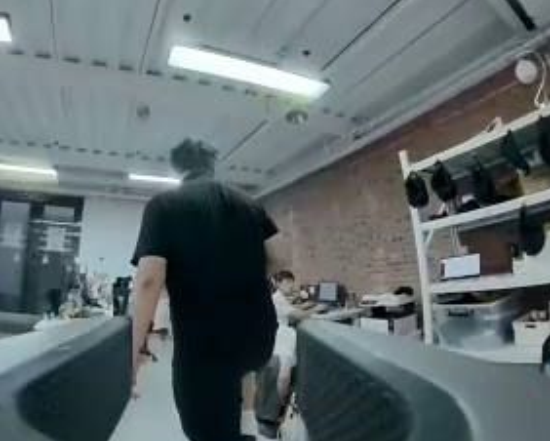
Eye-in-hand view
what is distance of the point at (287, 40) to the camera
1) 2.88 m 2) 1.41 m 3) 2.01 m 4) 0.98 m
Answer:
3
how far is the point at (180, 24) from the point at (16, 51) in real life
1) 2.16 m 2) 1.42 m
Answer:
2
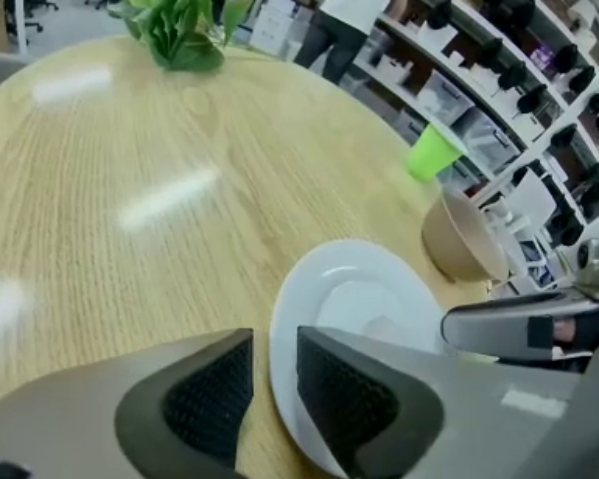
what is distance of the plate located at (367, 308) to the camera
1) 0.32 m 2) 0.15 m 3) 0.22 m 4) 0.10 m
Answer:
2
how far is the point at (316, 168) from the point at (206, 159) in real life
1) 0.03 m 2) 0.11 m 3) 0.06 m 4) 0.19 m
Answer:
2
